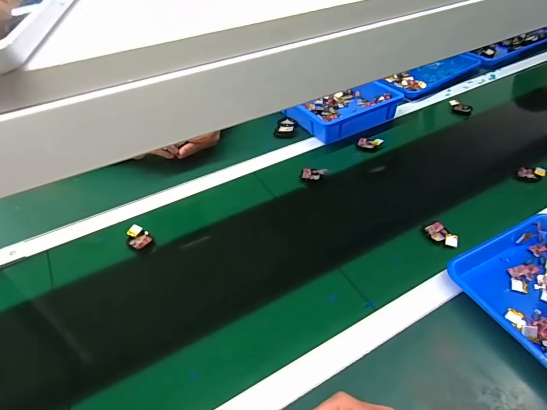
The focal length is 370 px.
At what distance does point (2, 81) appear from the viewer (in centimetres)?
16.6

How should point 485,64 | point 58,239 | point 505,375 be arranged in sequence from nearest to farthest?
point 505,375 < point 58,239 < point 485,64

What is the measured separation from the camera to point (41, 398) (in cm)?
76.4

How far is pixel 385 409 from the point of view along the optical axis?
0.359 metres

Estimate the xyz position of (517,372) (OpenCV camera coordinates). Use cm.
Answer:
(30.7, 21.0, 45.3)

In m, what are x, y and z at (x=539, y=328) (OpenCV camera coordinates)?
(0.352, 0.164, 0.476)

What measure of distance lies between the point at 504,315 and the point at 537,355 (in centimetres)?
6.6

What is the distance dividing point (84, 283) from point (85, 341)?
0.449 ft

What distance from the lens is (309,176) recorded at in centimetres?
75.9

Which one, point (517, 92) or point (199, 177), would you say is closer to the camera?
point (199, 177)

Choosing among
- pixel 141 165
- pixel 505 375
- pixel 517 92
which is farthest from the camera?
pixel 517 92

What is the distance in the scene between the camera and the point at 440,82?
3.465 feet

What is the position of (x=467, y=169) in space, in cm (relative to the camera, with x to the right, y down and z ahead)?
(44.6, -8.1, 83.0)

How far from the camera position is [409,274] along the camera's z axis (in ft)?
1.963

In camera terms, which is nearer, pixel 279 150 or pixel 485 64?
pixel 279 150

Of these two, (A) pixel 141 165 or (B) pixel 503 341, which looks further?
(A) pixel 141 165

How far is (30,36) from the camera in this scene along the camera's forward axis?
0.579ft

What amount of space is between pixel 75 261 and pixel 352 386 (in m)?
0.497

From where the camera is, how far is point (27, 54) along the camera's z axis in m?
0.169

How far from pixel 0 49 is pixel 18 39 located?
0.011 meters

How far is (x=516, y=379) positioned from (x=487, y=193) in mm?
440

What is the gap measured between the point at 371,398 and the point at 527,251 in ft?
1.180

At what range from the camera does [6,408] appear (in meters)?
0.730
